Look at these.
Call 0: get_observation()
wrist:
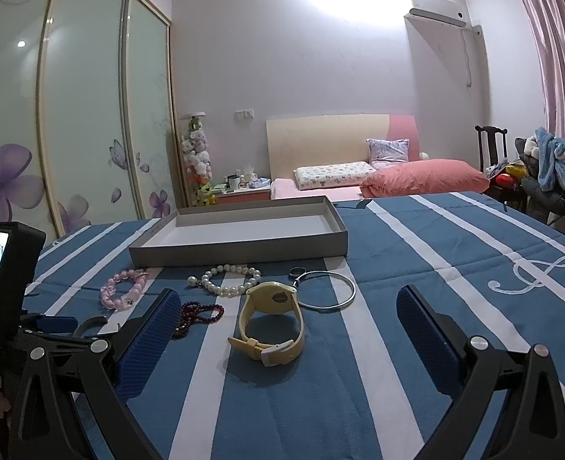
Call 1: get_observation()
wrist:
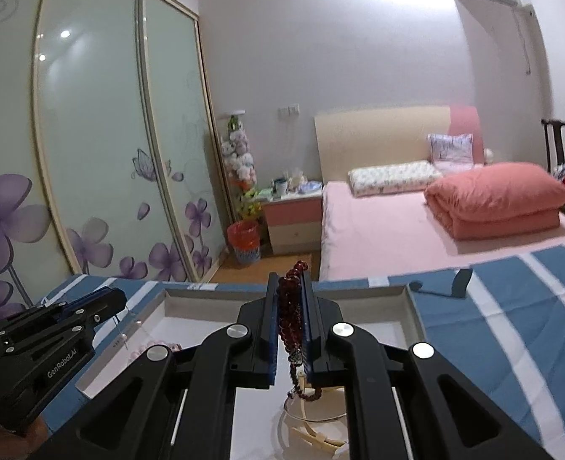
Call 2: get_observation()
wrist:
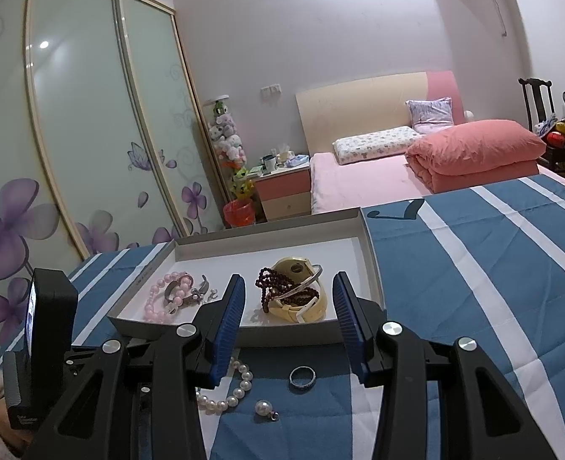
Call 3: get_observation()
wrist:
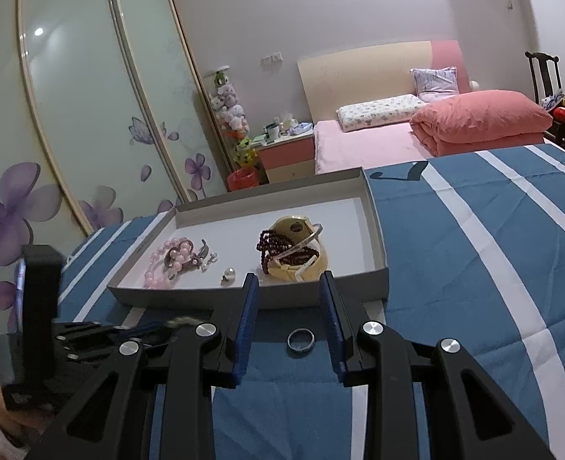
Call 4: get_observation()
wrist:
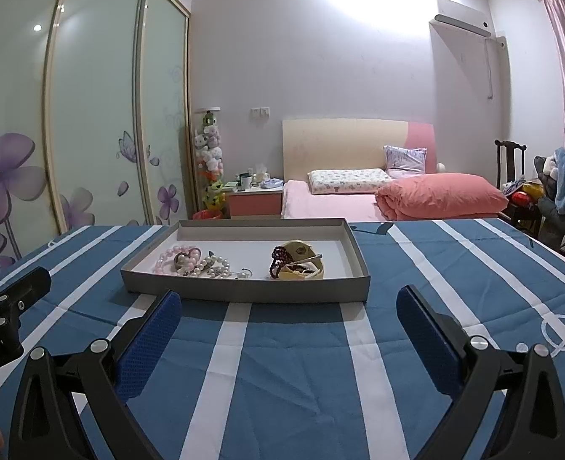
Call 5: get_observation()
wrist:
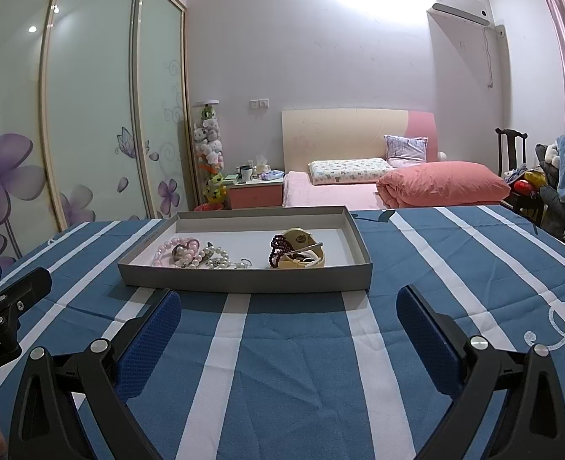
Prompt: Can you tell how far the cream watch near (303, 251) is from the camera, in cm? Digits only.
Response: 31

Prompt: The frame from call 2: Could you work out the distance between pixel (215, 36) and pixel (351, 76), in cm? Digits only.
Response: 125

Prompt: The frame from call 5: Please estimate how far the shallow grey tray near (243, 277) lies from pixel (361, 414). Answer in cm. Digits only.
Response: 18

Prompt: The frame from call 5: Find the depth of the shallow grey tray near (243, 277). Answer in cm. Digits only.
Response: 28

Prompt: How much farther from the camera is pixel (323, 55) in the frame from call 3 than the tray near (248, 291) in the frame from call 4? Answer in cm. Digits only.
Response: 145

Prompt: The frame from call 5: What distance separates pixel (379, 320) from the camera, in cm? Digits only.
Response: 23

